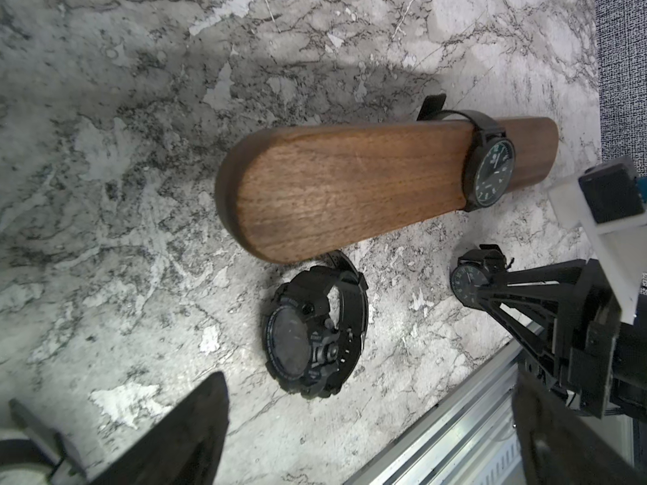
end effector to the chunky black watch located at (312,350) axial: 5.2 cm
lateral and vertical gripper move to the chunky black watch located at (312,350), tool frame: 2.6 cm to the left and 4.6 cm down
